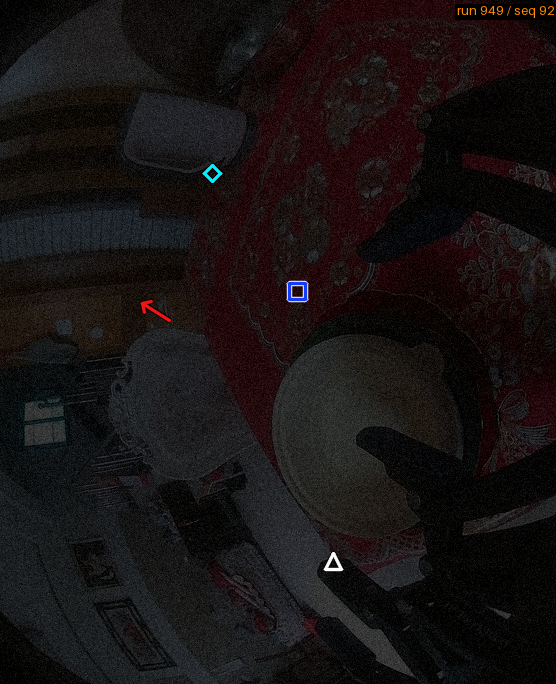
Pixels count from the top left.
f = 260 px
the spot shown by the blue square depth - 13.0 inches
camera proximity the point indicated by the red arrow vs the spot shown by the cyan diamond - the spot shown by the cyan diamond
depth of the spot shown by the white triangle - 4.0 inches
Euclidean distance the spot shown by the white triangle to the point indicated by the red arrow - 45.9 inches
